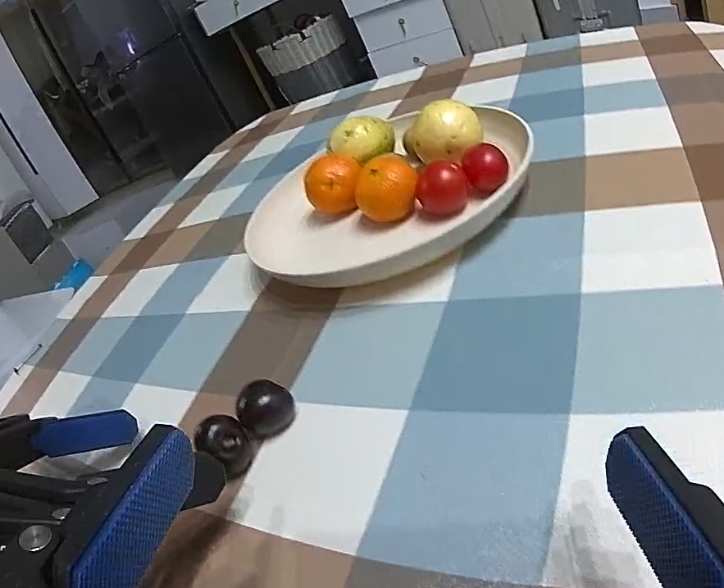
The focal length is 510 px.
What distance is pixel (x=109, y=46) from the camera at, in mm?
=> The camera sees pixel (x=109, y=46) at a depth of 2378 mm.
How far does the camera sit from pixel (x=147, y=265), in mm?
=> Pixel (x=147, y=265) is at a depth of 471 mm.
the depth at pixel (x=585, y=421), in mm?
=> The depth of pixel (x=585, y=421) is 169 mm.
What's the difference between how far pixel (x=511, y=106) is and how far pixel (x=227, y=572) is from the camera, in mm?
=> The depth of pixel (x=511, y=106) exceeds that of pixel (x=227, y=572) by 229 mm.
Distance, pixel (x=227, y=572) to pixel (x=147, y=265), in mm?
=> From pixel (x=227, y=572) to pixel (x=147, y=265) it is 361 mm.
